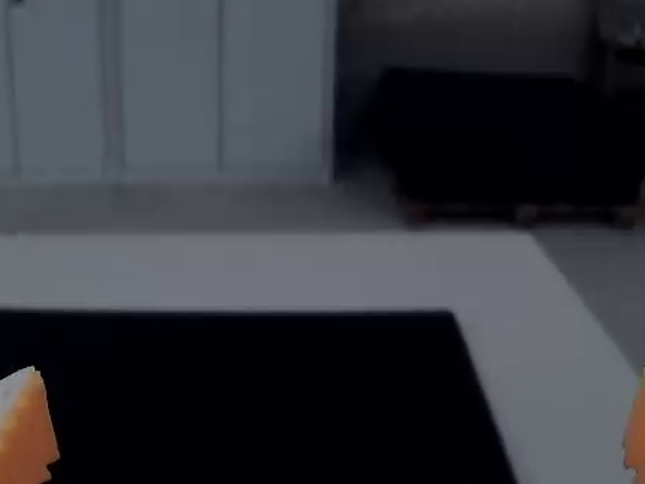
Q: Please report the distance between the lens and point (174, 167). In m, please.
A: Approximately 3.39 m.
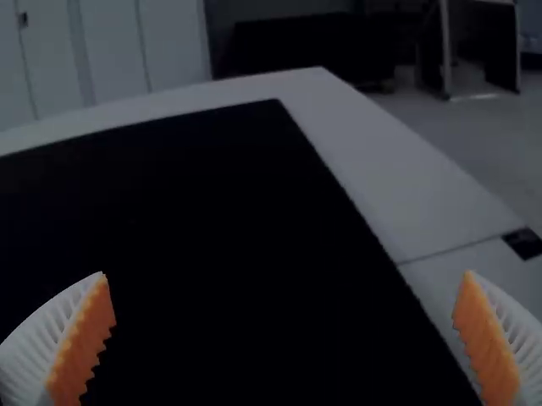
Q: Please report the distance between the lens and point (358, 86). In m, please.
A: Approximately 3.27 m.
